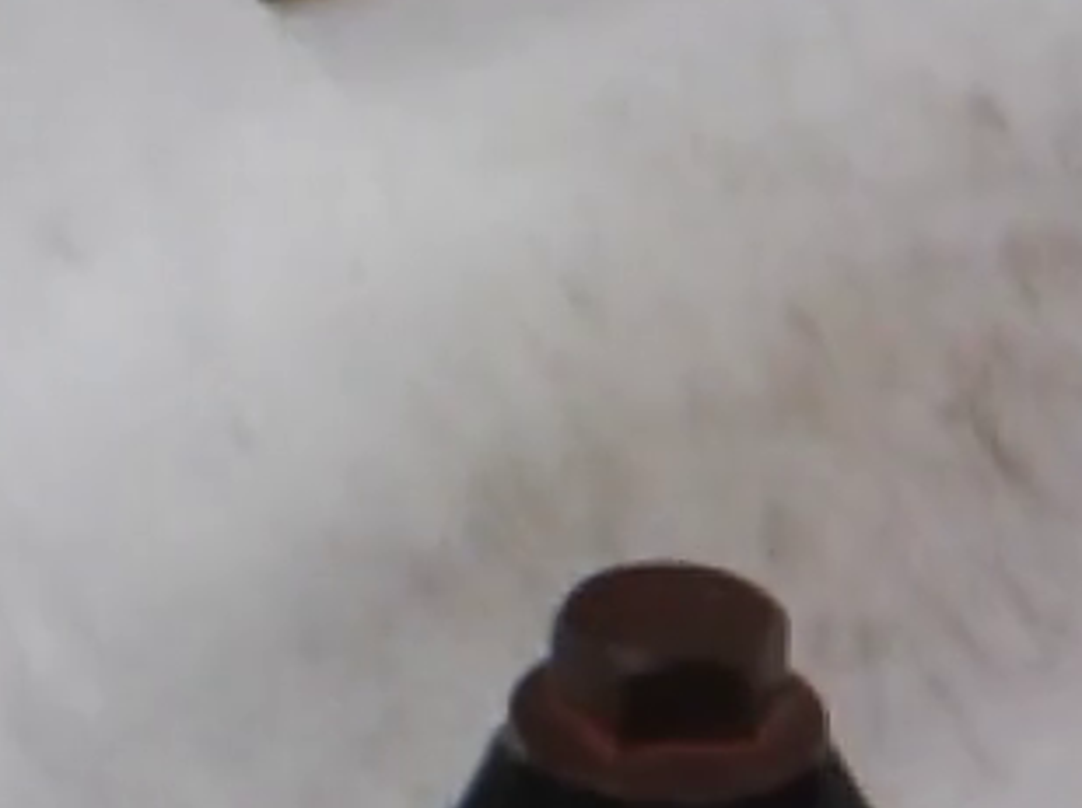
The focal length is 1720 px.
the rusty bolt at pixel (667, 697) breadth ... 1.7 cm.
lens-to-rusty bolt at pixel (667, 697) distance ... 9.9 cm.
